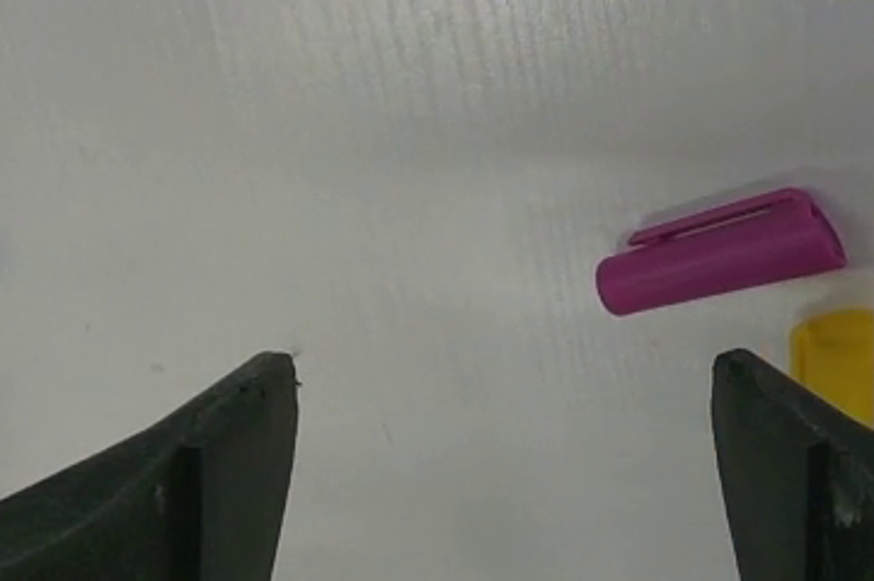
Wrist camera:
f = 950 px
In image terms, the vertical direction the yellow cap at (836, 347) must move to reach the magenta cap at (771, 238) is up.
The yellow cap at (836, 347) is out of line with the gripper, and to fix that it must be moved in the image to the left.
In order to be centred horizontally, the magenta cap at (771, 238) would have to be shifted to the left.
